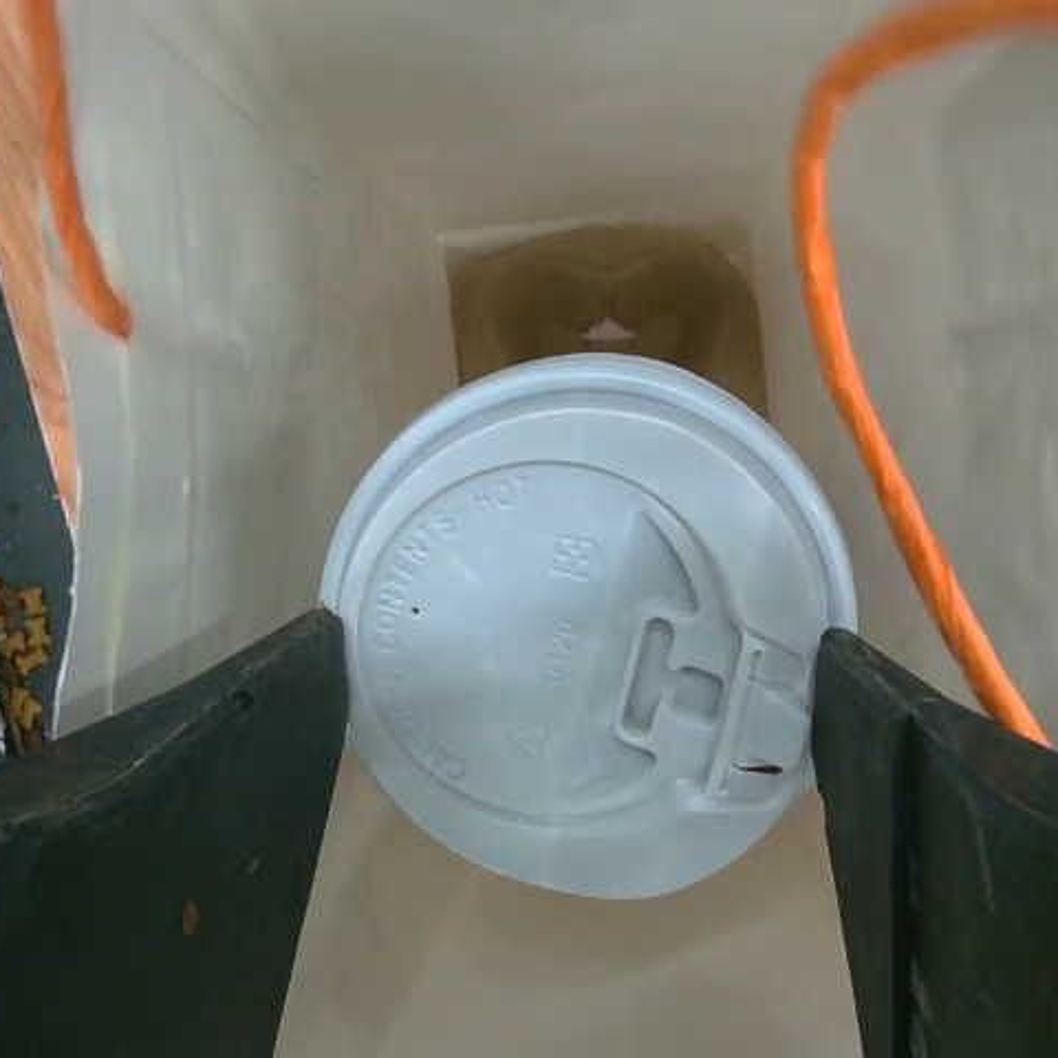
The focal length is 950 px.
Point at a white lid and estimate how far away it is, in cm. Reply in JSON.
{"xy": [587, 589], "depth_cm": 14.4}
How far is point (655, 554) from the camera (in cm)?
14.4
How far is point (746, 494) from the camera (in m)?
0.143
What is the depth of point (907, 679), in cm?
11.4
